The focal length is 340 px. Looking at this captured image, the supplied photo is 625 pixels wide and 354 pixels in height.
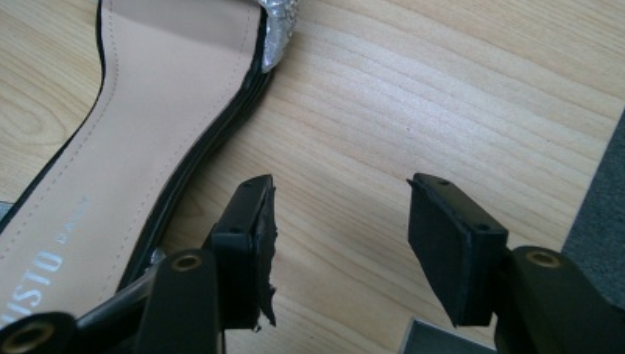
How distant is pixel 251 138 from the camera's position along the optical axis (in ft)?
0.51

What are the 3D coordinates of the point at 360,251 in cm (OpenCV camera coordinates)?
(2.1, 3.2, 14.5)

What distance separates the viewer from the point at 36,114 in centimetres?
16.3

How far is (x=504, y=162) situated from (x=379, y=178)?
0.05 m

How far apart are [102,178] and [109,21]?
0.266 feet

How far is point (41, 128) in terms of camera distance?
16.2 cm

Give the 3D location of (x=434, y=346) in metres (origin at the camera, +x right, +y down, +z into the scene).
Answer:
(0.049, 0.069, 0.136)

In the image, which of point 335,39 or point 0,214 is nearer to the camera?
point 0,214

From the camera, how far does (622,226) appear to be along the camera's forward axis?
720mm

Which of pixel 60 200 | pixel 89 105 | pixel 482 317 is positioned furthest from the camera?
pixel 89 105

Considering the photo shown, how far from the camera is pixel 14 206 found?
11.3cm

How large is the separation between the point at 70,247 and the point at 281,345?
0.09 m

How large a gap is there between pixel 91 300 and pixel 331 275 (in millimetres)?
86

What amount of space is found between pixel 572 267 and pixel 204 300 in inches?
2.71

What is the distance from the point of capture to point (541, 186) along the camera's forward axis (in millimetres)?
143

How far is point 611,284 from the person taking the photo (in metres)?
0.71

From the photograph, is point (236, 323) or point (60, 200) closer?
point (236, 323)

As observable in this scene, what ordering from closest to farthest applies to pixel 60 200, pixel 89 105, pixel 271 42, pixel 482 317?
pixel 482 317 → pixel 60 200 → pixel 271 42 → pixel 89 105

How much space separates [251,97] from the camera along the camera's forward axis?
0.15 metres

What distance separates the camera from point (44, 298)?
101 mm

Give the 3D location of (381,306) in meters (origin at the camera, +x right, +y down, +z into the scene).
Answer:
(0.029, 0.054, 0.141)

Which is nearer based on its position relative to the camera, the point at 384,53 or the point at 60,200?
the point at 60,200

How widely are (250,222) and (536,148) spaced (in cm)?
13.3
